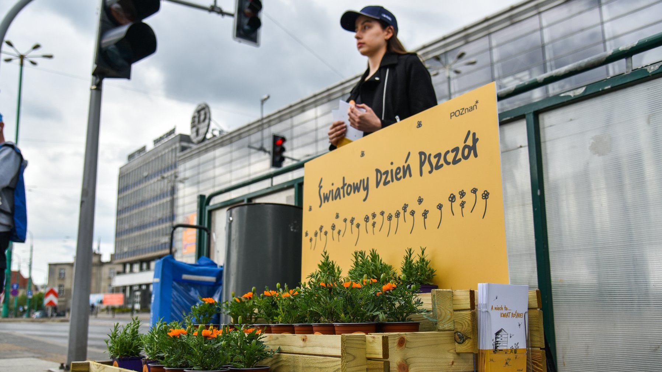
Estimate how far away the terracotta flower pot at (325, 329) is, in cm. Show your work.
Edge pixels: (312, 329), (334, 329)
Real size ~ 8.7 cm
Size in the image = 334 - 312 = 22 px
Focal length ~ 550 px
Depth = focal length * real size / size in the image = 550 * 8.7 / 22 = 217.5 cm
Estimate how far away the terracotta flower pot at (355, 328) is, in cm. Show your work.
Edge pixels: (334, 328), (375, 327)
Real size ~ 15.2 cm
Size in the image = sqrt((375 - 334)**2 + (328 - 327)**2) = 41 px
Depth = focal length * real size / size in the image = 550 * 15.2 / 41 = 203.9 cm
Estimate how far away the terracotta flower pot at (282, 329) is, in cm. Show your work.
Edge pixels: (271, 328), (294, 328)
Real size ~ 10.0 cm
Size in the image = 294 - 271 = 23 px
Depth = focal length * real size / size in the image = 550 * 10.0 / 23 = 239.1 cm
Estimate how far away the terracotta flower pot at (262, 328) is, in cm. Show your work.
Edge pixels: (249, 326), (270, 326)
Real size ~ 9.7 cm
Size in the image = 270 - 249 = 21 px
Depth = focal length * real size / size in the image = 550 * 9.7 / 21 = 254.0 cm
